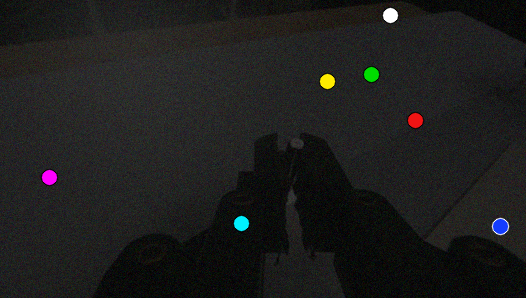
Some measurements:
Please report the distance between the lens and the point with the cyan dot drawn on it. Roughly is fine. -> 64 millimetres.
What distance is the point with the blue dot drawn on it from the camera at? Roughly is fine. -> 173 millimetres.
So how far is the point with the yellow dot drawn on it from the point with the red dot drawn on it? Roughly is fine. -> 85 millimetres.
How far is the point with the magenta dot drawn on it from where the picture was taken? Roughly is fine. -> 145 millimetres.
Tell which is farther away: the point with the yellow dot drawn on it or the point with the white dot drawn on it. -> The point with the white dot drawn on it.
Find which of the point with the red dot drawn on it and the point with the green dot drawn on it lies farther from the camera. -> The point with the green dot drawn on it.
